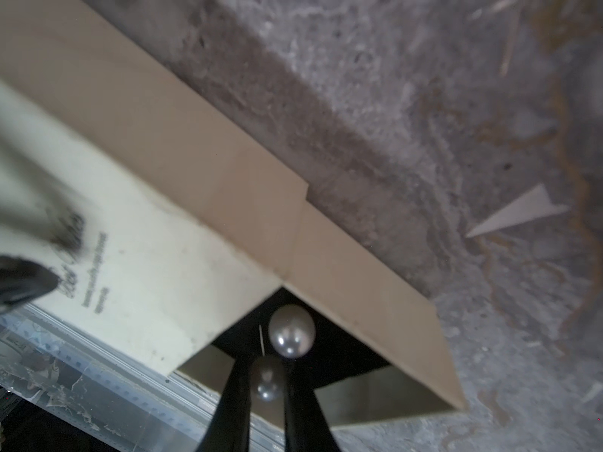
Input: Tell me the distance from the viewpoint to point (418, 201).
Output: approx. 3.0 in
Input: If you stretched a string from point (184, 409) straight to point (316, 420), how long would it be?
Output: approx. 9.3 in
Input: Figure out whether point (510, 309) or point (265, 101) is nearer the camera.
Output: point (265, 101)
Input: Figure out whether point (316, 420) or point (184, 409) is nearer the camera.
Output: point (316, 420)
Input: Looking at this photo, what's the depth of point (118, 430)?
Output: approx. 14.8 in
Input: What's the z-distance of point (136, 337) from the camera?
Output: approx. 2.9 in
